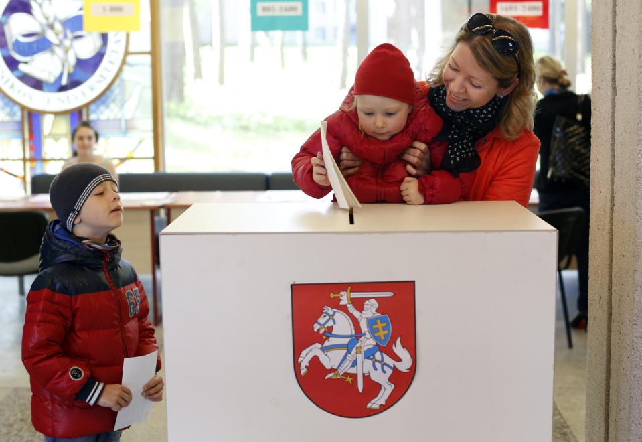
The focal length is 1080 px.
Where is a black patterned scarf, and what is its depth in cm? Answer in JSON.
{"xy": [463, 130], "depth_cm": 238.8}
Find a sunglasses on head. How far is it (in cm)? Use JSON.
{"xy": [497, 37], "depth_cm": 232.7}
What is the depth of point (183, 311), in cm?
194.4
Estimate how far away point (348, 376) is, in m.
1.94
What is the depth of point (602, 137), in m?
2.36
